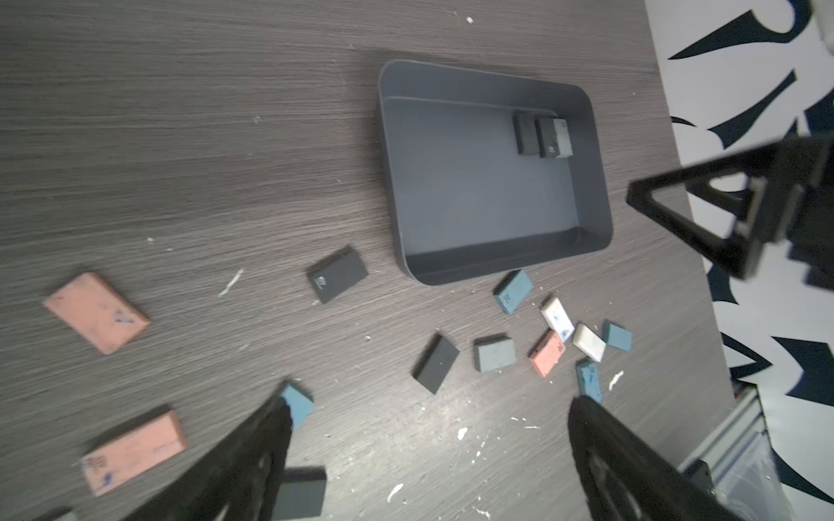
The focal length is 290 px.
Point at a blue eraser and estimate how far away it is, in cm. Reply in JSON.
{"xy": [517, 285], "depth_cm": 32.2}
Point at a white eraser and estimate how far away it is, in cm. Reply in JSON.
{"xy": [589, 342], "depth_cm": 36.3}
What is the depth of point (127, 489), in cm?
18.4
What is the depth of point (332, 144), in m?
0.263
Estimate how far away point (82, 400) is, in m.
0.181
